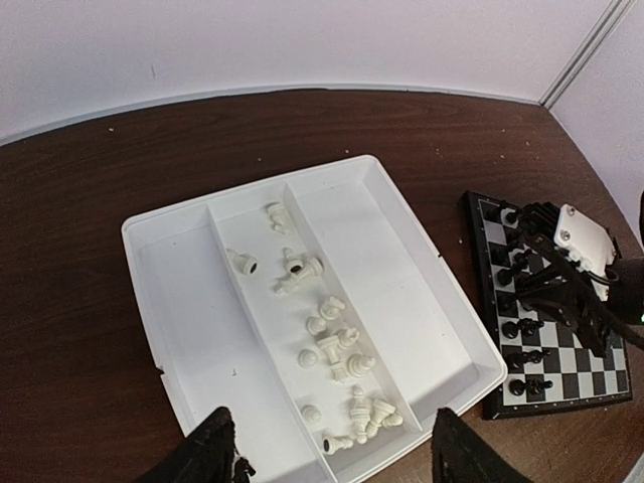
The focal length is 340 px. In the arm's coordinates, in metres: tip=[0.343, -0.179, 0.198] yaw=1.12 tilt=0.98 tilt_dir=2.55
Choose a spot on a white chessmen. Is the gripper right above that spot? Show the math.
White chessmen: at (360, 364)
Going straight down, the gripper lands at: (285, 431)
Offset right in the image: about 0.058 m
Offset up in the image: about 0.057 m
Image right, in the arm's axes = (cos(yaw), sin(yaw)) = (cos(1.12), sin(1.12)) = (0.436, 0.900)
Image up, in the arm's axes = (-sin(yaw), cos(yaw)) = (-0.900, 0.436)
Move = offset right * image right + offset up * image up = 0.058 * (0.436, 0.900) + 0.057 * (-0.900, 0.436) = (-0.026, 0.077) m
Target = tip + move = (0.343, -0.179) + (-0.026, 0.077) = (0.317, -0.102) m
Distance to move = sqrt((-0.026)^2 + 0.077^2) = 0.081 m
Lined up (within 0.02 m)? 0.081 >= 0.02, so no
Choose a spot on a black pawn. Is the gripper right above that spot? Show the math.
Black pawn: at (517, 386)
Going straight down, the gripper lands at: (285, 431)
Offset right in the image: about 0.227 m
Offset up in the image: about 0.032 m
Image right, in the arm's axes = (cos(yaw), sin(yaw)) = (cos(1.12), sin(1.12)) = (0.436, 0.900)
Image up, in the arm's axes = (-sin(yaw), cos(yaw)) = (-0.900, 0.436)
Move = offset right * image right + offset up * image up = 0.227 * (0.436, 0.900) + 0.032 * (-0.900, 0.436) = (0.070, 0.218) m
Target = tip + move = (0.343, -0.179) + (0.070, 0.218) = (0.413, 0.039) m
Distance to move = sqrt(0.070^2 + 0.218^2) = 0.229 m
Lined up (within 0.02 m)? 0.229 >= 0.02, so no
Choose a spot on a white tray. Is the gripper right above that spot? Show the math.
White tray: at (226, 337)
Going straight down, the gripper lands at: (285, 431)
Offset right in the image: about -0.055 m
Offset up in the image: about 0.075 m
Image right, in the arm's axes = (cos(yaw), sin(yaw)) = (cos(1.12), sin(1.12)) = (0.436, 0.900)
Image up, in the arm's axes = (-sin(yaw), cos(yaw)) = (-0.900, 0.436)
Move = offset right * image right + offset up * image up = -0.055 * (0.436, 0.900) + 0.075 * (-0.900, 0.436) = (-0.091, -0.017) m
Target = tip + move = (0.343, -0.179) + (-0.091, -0.017) = (0.252, -0.196) m
Distance to move = sqrt((-0.091)^2 + (-0.017)^2) = 0.093 m
Lined up (within 0.02 m)? 0.093 >= 0.02, so no
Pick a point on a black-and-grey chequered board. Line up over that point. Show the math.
Black-and-grey chequered board: at (587, 381)
Going straight down, the gripper lands at: (285, 431)
Offset right in the image: about 0.359 m
Offset up in the image: about 0.026 m
Image right, in the arm's axes = (cos(yaw), sin(yaw)) = (cos(1.12), sin(1.12)) = (0.436, 0.900)
Image up, in the arm's axes = (-sin(yaw), cos(yaw)) = (-0.900, 0.436)
Move = offset right * image right + offset up * image up = 0.359 * (0.436, 0.900) + 0.026 * (-0.900, 0.436) = (0.133, 0.334) m
Target = tip + move = (0.343, -0.179) + (0.133, 0.334) = (0.476, 0.155) m
Distance to move = sqrt(0.133^2 + 0.334^2) = 0.360 m
Lined up before moving (within 0.02 m)? 0.360 >= 0.02, so no
